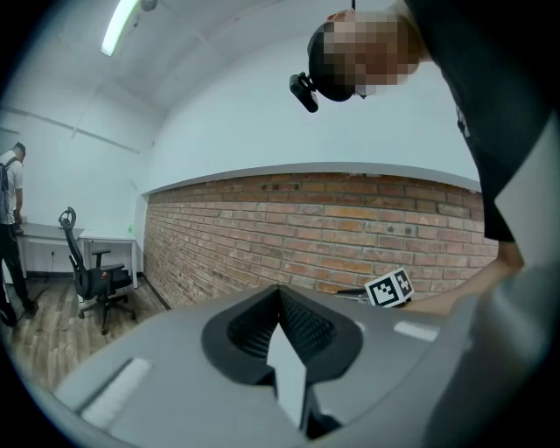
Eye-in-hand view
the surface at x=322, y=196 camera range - 23.1 in
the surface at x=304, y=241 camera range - 23.7 in
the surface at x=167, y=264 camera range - 43.7 in
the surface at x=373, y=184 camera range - 19.6 in
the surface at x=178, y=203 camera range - 43.4 in
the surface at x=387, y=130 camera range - 14.3 in
